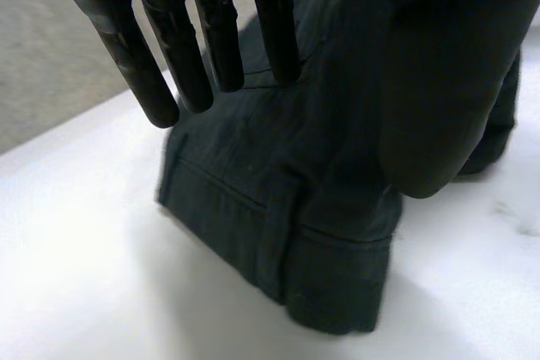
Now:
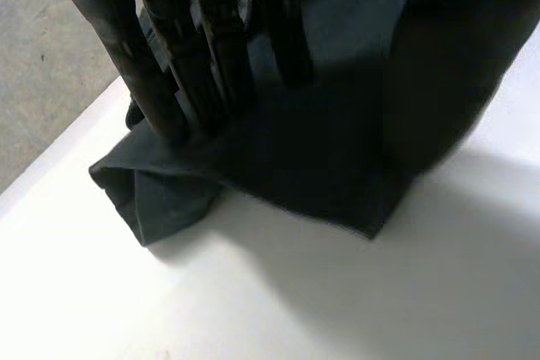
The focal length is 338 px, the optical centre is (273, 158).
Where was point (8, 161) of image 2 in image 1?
out of view
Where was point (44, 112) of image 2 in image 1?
out of view
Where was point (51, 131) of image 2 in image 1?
out of view
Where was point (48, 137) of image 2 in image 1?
out of view
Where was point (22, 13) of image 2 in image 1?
out of view
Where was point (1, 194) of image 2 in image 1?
out of view
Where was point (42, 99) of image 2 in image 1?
out of view
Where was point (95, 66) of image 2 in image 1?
[44, 103]
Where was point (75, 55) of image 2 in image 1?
[26, 89]
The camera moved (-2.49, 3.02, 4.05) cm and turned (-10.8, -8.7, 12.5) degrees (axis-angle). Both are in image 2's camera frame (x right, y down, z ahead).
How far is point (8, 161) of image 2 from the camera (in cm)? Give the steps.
In image 1: out of view, so can't triangulate
Estimated depth: about 55.9 cm
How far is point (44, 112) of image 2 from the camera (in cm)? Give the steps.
In image 1: out of view, so can't triangulate
Estimated depth: about 56.6 cm
